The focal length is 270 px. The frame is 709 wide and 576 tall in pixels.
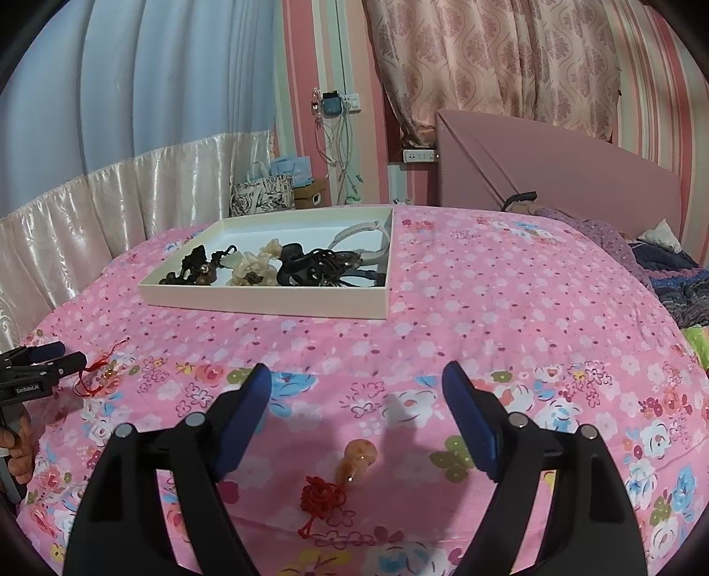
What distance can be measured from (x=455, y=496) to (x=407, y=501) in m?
0.025

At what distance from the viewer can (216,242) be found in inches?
17.92

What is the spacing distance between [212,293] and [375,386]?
0.192 meters

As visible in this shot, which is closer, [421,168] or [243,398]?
[243,398]

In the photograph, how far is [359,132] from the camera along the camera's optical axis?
3.666 feet

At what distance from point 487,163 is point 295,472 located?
1.259 meters

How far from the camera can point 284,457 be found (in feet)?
0.448

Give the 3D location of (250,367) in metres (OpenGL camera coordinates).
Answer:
(-0.083, -0.061, -0.201)

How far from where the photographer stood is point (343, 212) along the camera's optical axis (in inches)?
17.10

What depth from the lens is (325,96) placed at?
1017mm

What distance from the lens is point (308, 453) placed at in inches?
5.47

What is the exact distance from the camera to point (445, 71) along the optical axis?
2.828ft

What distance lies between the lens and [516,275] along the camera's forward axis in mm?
272

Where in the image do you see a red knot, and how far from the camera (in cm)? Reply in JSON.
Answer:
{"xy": [321, 498], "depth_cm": 11.3}

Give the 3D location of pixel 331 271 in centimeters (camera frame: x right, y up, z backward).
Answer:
(-2.3, 2.0, -27.6)

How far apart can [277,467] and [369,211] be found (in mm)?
383

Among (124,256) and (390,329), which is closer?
(390,329)

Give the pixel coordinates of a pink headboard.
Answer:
[576, 173]

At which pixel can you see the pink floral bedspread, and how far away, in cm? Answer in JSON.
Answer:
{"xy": [510, 310], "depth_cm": 22.8}

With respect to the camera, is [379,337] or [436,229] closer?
[379,337]
